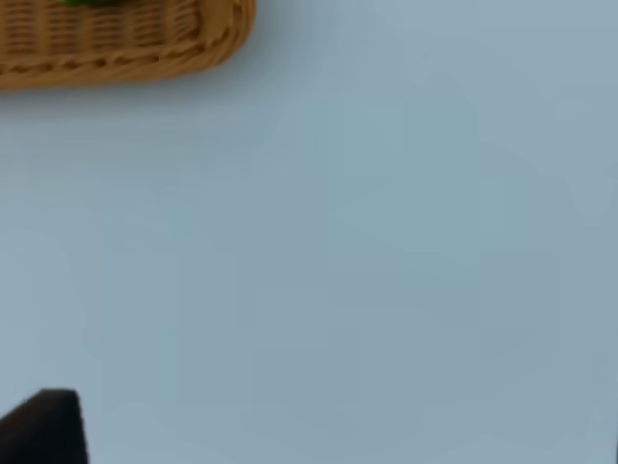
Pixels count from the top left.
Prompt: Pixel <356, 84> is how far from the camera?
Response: The depth of pixel <356, 84> is 44.7 cm.

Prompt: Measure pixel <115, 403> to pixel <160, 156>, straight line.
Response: In the real scene, pixel <115, 403> and pixel <160, 156> are separated by 14.6 cm, point to point.

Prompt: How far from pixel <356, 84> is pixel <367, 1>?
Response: The direct distance between pixel <367, 1> and pixel <356, 84> works out to 5.7 cm.

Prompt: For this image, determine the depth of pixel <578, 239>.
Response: Pixel <578, 239> sits 42.6 cm from the camera.

